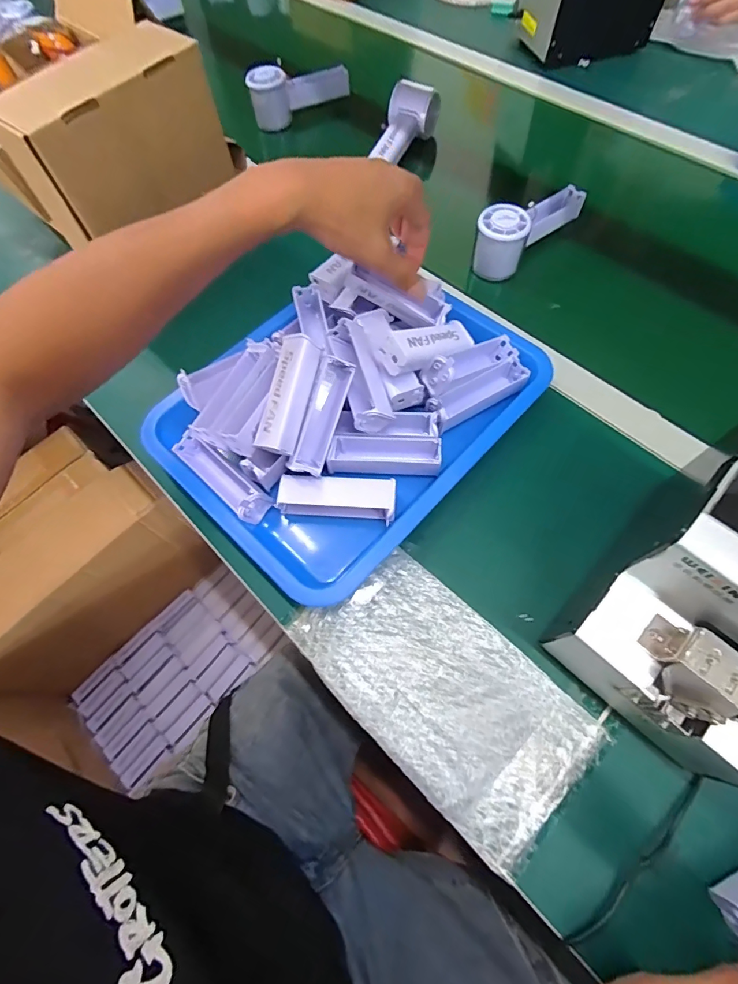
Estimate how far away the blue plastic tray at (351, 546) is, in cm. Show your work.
Endpoints: (225, 534), (461, 300)
Physical size ≈ 29.8 cm
Apparent size = √((461 − 225)² + (534 − 300)²) = 332 px
Focal length ≈ 440 px
Depth = focal length × physical size / apparent size = 440 × 29.8 / 332 = 39.5 cm
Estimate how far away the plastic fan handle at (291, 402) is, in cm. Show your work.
Endpoints: (305, 335), (271, 452)
Physical size ≈ 10.4 cm
Apparent size = √((305 − 271)² + (452 − 335)²) = 122 px
Depth = focal length × physical size / apparent size = 440 × 10.4 / 122 = 37.5 cm
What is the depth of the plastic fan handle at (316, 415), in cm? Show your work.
Endpoints: (340, 360), (302, 473)
Physical size ≈ 10.5 cm
Apparent size = √((340 − 302)² + (473 − 360)²) = 119 px
Depth = focal length × physical size / apparent size = 440 × 10.5 / 119 = 38.8 cm
